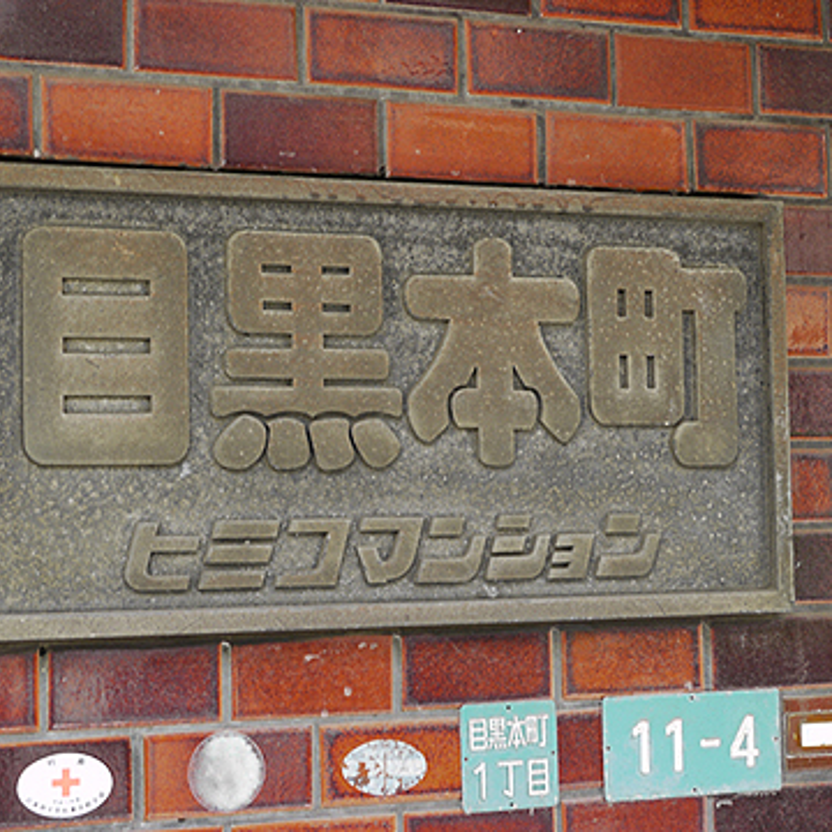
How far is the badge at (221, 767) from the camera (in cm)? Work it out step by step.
Endpoints: (226, 731), (226, 813)
Real size ≈ 4.4 cm
Size in pixels = 813 - 731 = 82 px
Focal length ≈ 1600 px
Depth = focal length · real size / size in pixels = 1600 · 4.4 / 82 = 85.9 cm
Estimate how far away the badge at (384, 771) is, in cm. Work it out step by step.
Endpoints: (341, 767), (427, 767)
Real size ≈ 4.8 cm
Size in pixels = 427 - 341 = 86 px
Depth = focal length · real size / size in pixels = 1600 · 4.8 / 86 = 89.3 cm
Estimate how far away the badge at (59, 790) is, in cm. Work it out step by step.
Endpoints: (15, 786), (113, 786)
Real size ≈ 5.1 cm
Size in pixels = 113 - 15 = 98 px
Depth = focal length · real size / size in pixels = 1600 · 5.1 / 98 = 83.3 cm
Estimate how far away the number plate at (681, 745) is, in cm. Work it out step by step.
Endpoints: (602, 750), (782, 741)
Real size ≈ 10.6 cm
Size in pixels = √((782 - 602)² + (750 - 741)²) = 180 px
Depth = focal length · real size / size in pixels = 1600 · 10.6 / 180 = 94.2 cm
